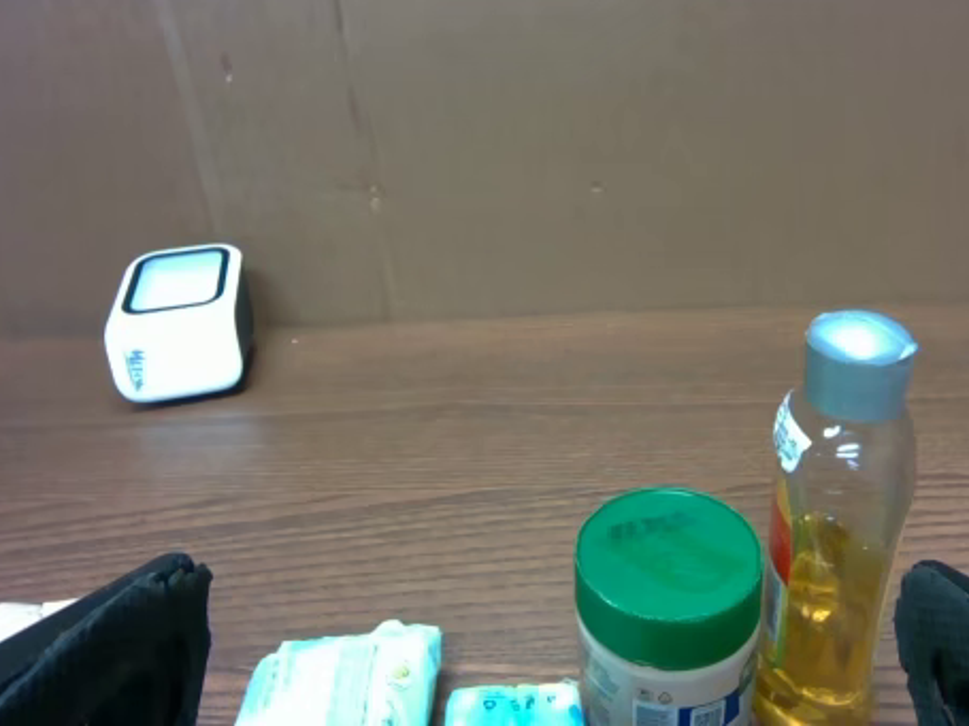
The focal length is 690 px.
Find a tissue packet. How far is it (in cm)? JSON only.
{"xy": [348, 680], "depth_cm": 25.8}
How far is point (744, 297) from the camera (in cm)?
62.7
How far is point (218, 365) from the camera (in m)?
0.513
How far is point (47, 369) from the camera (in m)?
0.590
